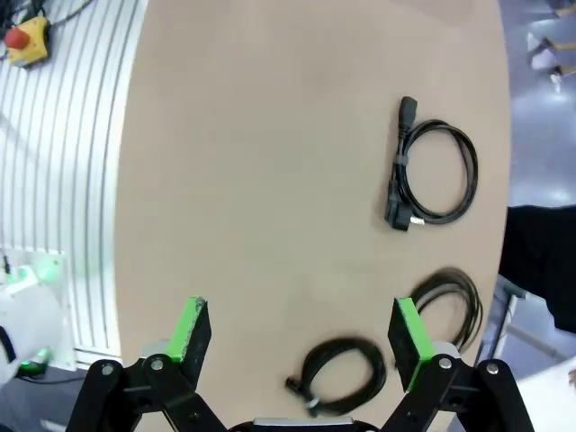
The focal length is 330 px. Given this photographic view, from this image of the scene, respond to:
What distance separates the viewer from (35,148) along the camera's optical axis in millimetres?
457

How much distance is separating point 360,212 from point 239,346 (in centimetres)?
24.1

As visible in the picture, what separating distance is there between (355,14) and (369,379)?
54.7cm

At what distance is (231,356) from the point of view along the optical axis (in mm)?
417

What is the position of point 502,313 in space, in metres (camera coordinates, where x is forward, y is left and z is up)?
(1.596, -1.269, -0.529)

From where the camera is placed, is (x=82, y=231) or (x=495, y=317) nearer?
(x=82, y=231)

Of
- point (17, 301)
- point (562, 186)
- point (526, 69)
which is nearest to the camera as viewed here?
point (17, 301)

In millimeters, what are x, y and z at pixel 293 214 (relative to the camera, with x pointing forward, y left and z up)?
(408, -6, 12)

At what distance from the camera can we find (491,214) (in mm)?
467

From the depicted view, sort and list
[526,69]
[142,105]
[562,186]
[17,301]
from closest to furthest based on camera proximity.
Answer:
[142,105], [17,301], [526,69], [562,186]

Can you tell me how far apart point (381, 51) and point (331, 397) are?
0.518 meters

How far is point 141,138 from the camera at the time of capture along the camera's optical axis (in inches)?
14.32

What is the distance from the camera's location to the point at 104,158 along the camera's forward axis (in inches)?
19.20

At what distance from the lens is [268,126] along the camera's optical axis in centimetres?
39.0

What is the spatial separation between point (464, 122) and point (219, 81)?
0.367m

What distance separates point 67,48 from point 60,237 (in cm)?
35.6

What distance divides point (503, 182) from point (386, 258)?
0.258m

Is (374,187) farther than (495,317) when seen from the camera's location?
No

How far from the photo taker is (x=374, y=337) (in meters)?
0.452

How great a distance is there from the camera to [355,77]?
0.401 m

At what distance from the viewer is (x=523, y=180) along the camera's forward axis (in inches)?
60.69

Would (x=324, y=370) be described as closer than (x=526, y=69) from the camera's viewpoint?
Yes

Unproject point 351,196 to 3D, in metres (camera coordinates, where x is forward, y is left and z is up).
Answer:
(0.419, -0.081, 0.036)
